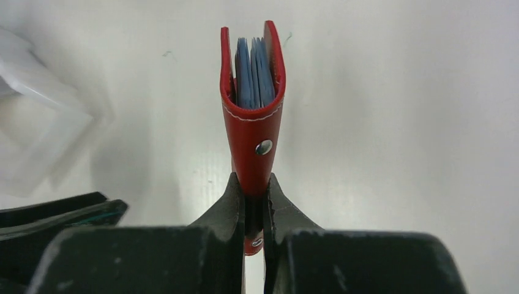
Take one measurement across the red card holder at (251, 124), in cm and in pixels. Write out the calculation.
True size ~ 1.8 cm
Opposite edges: (223, 110), (281, 110)
Apparent size = 281 - 223 = 58 px
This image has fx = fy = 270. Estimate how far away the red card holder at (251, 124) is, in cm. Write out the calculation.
Depth = focal length * true size / apparent size = 270 * 1.8 / 58 = 8.4 cm
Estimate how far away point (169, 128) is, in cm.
29.3
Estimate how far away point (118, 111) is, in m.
0.30
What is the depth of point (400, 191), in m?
0.25
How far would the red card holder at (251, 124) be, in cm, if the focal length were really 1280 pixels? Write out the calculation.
Depth = focal length * true size / apparent size = 1280 * 1.8 / 58 = 39.7 cm
